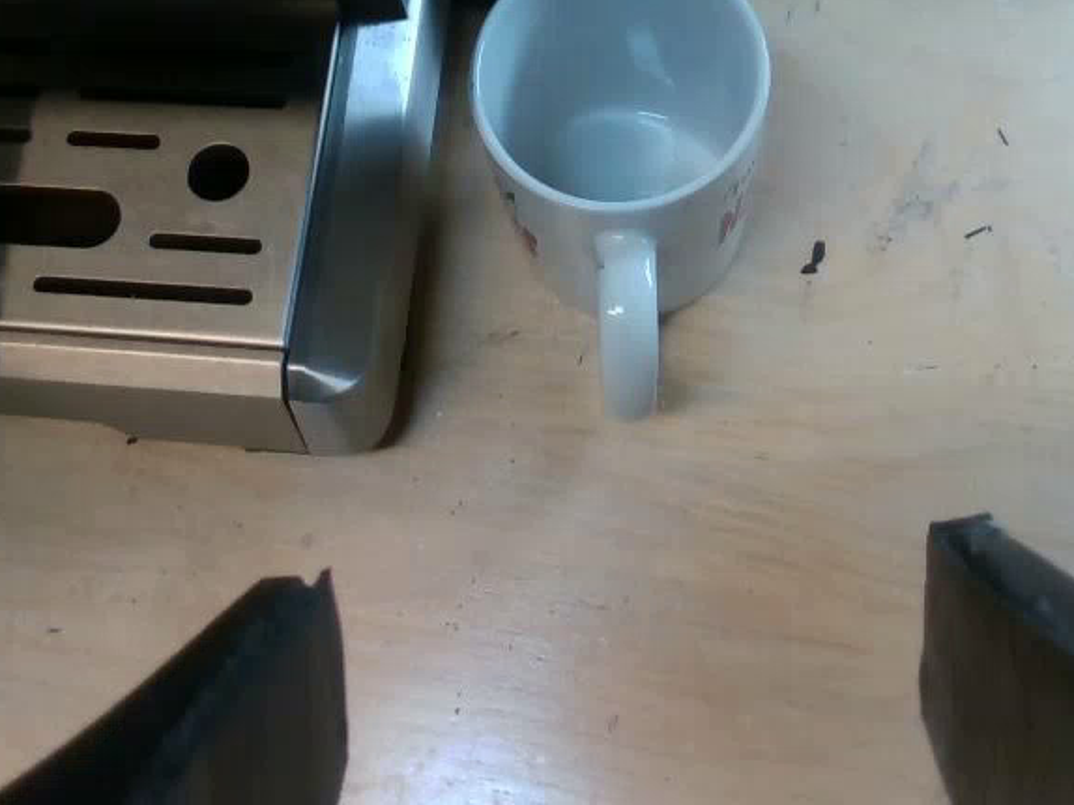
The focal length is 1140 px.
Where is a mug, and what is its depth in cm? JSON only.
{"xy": [622, 103], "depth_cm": 38.9}
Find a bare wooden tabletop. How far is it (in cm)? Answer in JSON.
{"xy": [949, 150], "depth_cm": 40.0}
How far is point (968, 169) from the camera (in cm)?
39.7
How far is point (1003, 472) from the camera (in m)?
0.369
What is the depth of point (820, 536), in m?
0.367
